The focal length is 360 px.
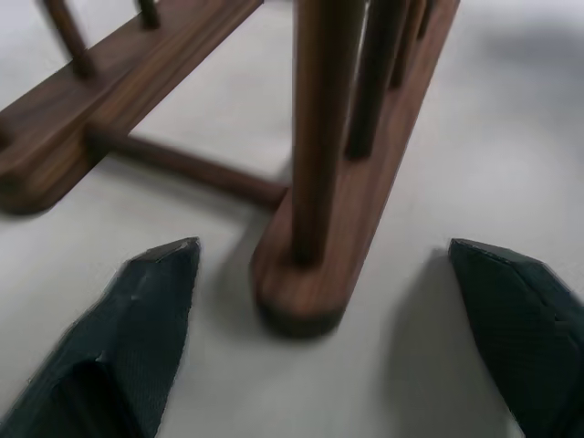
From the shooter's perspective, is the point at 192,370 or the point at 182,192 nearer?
the point at 192,370

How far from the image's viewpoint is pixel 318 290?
0.09 metres

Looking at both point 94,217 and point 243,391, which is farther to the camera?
point 94,217

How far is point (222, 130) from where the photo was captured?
14.8cm

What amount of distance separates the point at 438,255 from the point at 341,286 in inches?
1.58

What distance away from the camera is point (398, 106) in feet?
0.43

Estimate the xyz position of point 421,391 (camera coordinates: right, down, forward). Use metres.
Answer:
(0.031, 0.041, 0.086)

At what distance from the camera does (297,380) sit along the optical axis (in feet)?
0.29

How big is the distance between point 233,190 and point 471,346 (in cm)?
8.1

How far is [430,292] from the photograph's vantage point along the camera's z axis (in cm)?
10.3

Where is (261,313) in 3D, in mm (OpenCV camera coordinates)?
(-8, 24, 94)

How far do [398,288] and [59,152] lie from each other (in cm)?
12.1

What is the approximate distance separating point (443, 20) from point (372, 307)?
0.15m

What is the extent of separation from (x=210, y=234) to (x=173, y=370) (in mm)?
45

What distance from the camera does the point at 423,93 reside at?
141 millimetres

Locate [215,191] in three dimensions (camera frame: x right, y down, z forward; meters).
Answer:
(-0.026, -0.010, 0.121)

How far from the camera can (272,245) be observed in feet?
0.31

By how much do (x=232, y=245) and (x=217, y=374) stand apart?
3.7 centimetres

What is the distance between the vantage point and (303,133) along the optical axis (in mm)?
64

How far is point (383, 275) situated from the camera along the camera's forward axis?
107mm

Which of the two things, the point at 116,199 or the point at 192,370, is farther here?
the point at 116,199
